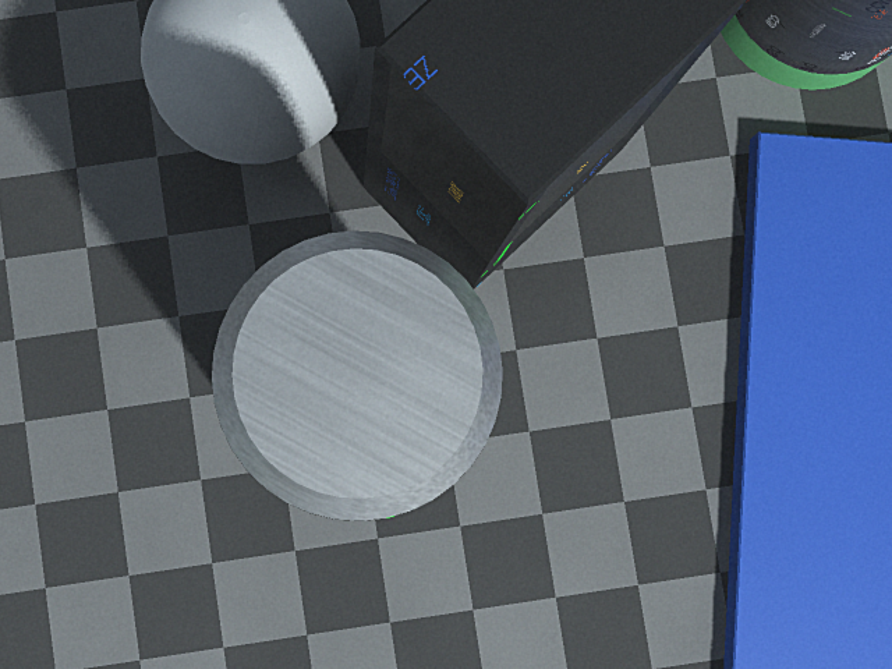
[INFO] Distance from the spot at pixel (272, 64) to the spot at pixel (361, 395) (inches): 4.7
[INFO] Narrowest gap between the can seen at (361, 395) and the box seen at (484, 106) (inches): 0.7
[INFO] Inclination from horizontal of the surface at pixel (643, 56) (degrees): 0
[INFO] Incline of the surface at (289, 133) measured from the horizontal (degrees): 66
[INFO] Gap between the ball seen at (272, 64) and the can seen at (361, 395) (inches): 1.6
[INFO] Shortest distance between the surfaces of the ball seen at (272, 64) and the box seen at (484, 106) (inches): 0.5
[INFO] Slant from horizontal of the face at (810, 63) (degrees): 90
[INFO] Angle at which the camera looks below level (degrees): 83
